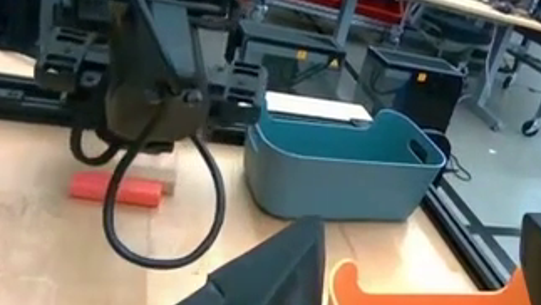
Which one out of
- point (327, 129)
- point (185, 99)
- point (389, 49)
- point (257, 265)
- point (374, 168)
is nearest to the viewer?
point (257, 265)

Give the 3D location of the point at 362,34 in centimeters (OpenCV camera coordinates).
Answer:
(72.7, -92.2, 415.2)

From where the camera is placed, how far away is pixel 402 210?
56.4 cm

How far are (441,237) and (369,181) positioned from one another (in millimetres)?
116

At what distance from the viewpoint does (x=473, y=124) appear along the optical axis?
345.2 centimetres

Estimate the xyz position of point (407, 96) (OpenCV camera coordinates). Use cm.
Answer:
(66.8, -27.2, 254.6)

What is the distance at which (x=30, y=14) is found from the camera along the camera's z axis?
2757mm

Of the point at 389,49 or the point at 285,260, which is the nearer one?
the point at 285,260

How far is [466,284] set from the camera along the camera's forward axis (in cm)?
50.3

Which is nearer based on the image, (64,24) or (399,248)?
(64,24)

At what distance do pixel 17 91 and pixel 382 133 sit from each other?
0.397 m

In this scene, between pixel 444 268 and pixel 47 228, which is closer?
pixel 47 228

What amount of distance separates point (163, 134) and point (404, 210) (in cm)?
29.7

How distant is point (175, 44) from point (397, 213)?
0.330 m

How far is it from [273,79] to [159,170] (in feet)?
6.380

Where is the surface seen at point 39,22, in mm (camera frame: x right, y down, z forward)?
(-1060, -613, 2768)

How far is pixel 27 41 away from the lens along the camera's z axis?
9.151 ft

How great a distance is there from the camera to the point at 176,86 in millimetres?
330

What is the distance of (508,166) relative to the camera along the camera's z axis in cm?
298.0

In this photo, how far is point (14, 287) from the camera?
404 millimetres

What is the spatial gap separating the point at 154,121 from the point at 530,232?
28.8cm

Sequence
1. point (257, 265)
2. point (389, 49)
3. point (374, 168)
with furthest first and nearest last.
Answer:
point (389, 49)
point (374, 168)
point (257, 265)

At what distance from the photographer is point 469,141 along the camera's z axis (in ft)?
10.472
